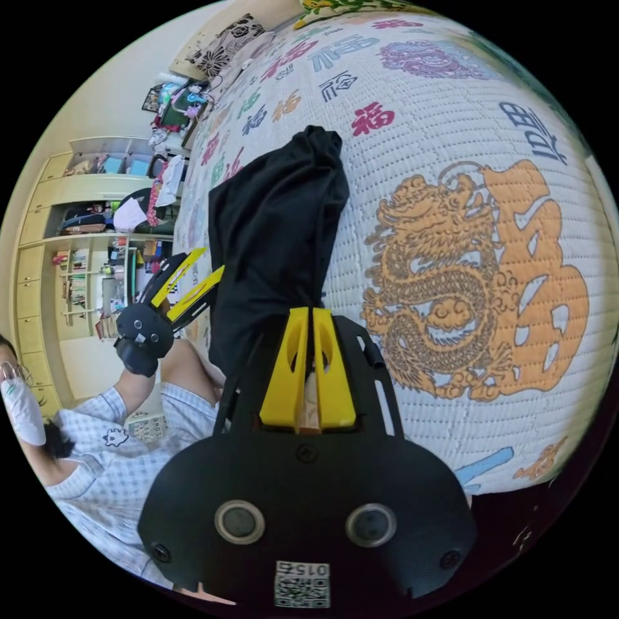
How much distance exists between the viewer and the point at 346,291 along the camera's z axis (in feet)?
0.457

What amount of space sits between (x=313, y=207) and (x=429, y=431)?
0.632ft

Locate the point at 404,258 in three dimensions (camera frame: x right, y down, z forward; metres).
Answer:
(0.062, -0.036, 0.106)

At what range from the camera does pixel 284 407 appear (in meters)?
0.062

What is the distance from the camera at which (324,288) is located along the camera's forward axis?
156mm

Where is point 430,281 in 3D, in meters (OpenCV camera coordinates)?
(0.075, -0.020, 0.097)

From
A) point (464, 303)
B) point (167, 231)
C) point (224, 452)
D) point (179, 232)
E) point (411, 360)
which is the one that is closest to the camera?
point (224, 452)

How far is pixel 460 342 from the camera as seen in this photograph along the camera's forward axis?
0.087 metres

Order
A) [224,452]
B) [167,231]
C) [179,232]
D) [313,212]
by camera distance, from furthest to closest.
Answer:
[167,231]
[179,232]
[313,212]
[224,452]

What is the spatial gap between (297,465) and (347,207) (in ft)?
0.527

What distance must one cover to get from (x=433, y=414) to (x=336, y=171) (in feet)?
0.663

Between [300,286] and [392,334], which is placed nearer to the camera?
[392,334]

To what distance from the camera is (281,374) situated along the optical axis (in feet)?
0.245

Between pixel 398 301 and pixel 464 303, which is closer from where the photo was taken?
pixel 464 303

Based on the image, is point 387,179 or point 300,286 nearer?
point 387,179

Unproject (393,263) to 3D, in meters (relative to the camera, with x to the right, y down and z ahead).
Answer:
(0.056, -0.034, 0.111)

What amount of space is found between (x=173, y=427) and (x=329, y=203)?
57.0cm

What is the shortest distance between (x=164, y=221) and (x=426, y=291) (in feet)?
5.702

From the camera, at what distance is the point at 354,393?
2.61 inches

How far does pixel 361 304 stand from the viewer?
0.431 feet

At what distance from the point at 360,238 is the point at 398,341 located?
7.9 centimetres

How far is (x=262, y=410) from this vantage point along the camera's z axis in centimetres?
6.0

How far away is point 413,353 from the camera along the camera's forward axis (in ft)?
0.351
